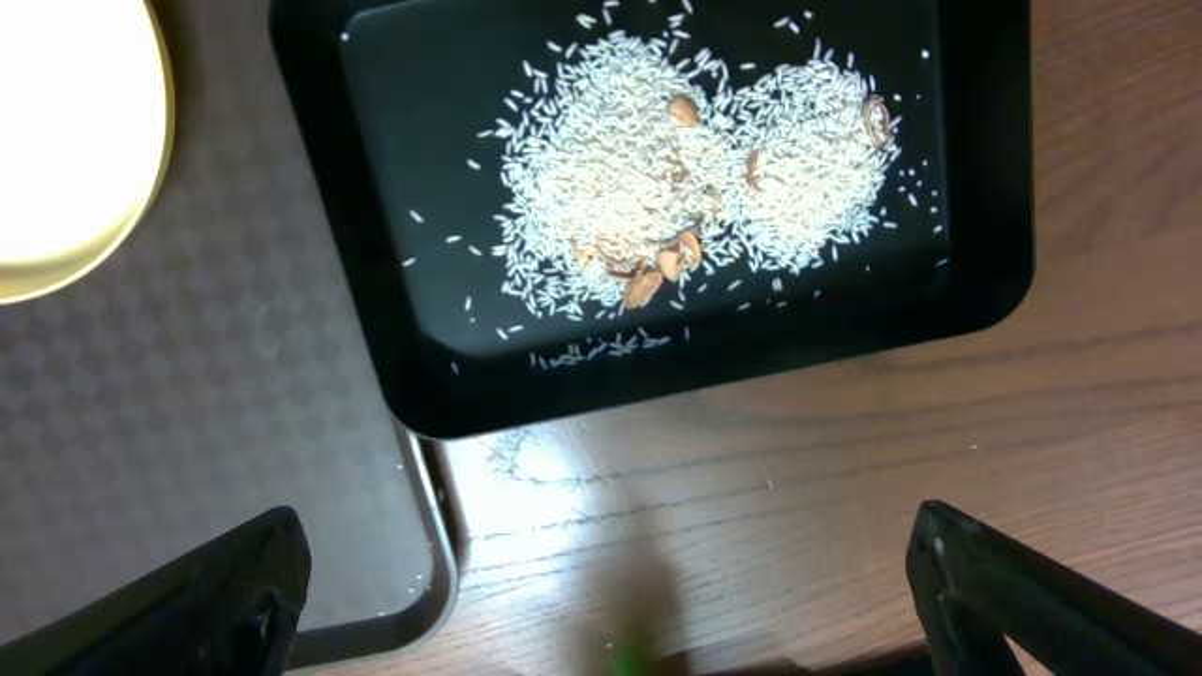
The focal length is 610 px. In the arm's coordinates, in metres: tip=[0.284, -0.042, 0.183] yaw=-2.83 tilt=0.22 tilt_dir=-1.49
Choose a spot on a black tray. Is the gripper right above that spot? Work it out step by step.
Black tray: at (402, 68)
Where the gripper would land: (577, 320)
Offset right in the picture ≈ -0.072 m
Offset up in the picture ≈ 0.108 m
Picture right, in the arm's axes = (cos(yaw), sin(yaw)) = (cos(-2.83), sin(-2.83)) = (-0.952, -0.307)
Picture up, in the arm's axes = (-sin(yaw), cos(yaw)) = (0.307, -0.952)
Move = offset right * picture right + offset up * picture up = -0.072 * (-0.952, -0.307) + 0.108 * (0.307, -0.952) = (0.102, -0.081) m
Goal = tip + move = (0.284, -0.042) + (0.102, -0.081) = (0.386, -0.123) m
Distance to move = sqrt(0.102^2 + (-0.081)^2) = 0.130 m
Lined up (within 0.02 m)? 0.130 >= 0.02, so no
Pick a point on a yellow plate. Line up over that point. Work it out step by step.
Yellow plate: at (85, 66)
Where the gripper would land: (577, 320)
Offset right in the picture ≈ -0.199 m
Offset up in the picture ≈ 0.107 m
Picture right, in the arm's axes = (cos(yaw), sin(yaw)) = (cos(-2.83), sin(-2.83)) = (-0.952, -0.307)
Picture up, in the arm's axes = (-sin(yaw), cos(yaw)) = (0.307, -0.952)
Move = offset right * picture right + offset up * picture up = -0.199 * (-0.952, -0.307) + 0.107 * (0.307, -0.952) = (0.222, -0.041) m
Goal = tip + move = (0.284, -0.042) + (0.222, -0.041) = (0.506, -0.083) m
Distance to move = sqrt(0.222^2 + (-0.041)^2) = 0.226 m
Lined up before the move (within 0.02 m)? 0.226 >= 0.02, so no
